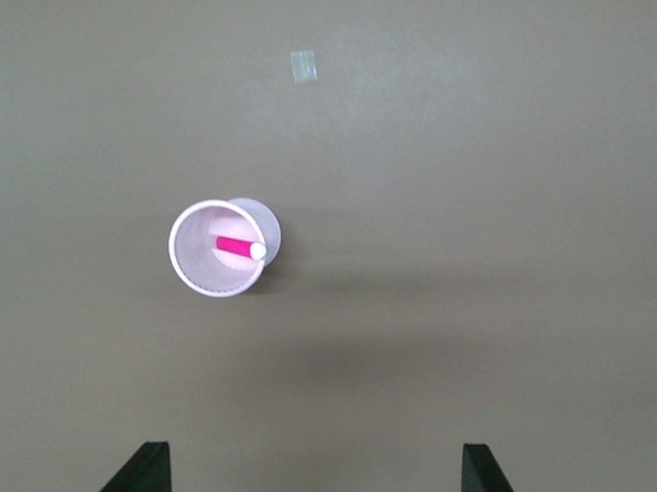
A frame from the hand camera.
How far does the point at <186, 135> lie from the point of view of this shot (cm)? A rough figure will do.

54

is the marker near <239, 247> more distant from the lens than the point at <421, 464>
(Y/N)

N.

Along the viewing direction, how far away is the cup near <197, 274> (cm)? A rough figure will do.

48

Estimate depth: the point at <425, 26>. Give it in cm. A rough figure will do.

50

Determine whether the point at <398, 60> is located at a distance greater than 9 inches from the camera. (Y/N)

Y.

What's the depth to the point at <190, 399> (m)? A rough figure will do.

0.59

